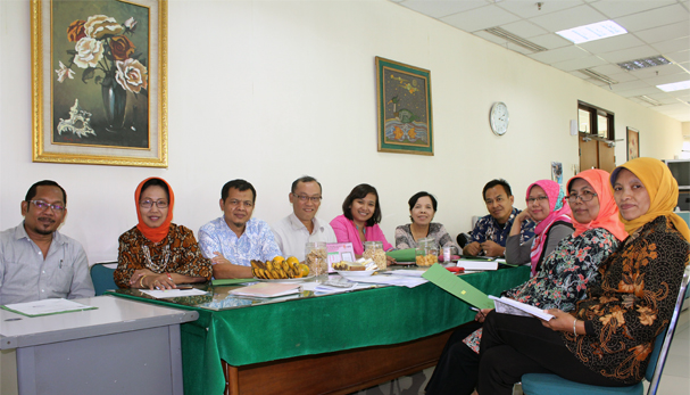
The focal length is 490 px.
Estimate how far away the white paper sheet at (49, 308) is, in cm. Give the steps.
Edges: (2, 306), (96, 308)
Real size ≈ 34.0 cm
Size in pixels = √((96 − 2)² + (308 − 306)²) = 94 px
Distance = focal length × real size ÷ size in pixels = 490 × 34.0 ÷ 94 = 177.2 cm
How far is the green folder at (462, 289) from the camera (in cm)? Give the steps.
Edges: (427, 268), (494, 308)
Real size ≈ 34.0 cm
Size in pixels = √((494 − 427)² + (308 − 268)²) = 78 px
Distance = focal length × real size ÷ size in pixels = 490 × 34.0 ÷ 78 = 213.6 cm
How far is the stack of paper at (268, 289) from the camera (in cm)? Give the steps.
Edges: (229, 291), (299, 290)
Real size ≈ 27.3 cm
Size in pixels = √((299 − 229)² + (291 − 290)²) = 70 px
Distance = focal length × real size ÷ size in pixels = 490 × 27.3 ÷ 70 = 191.1 cm
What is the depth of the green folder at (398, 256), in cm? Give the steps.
Edges: (386, 255), (415, 255)
Real size ≈ 18.1 cm
Size in pixels = 415 − 386 = 29 px
Distance = focal length × real size ÷ size in pixels = 490 × 18.1 ÷ 29 = 305.8 cm
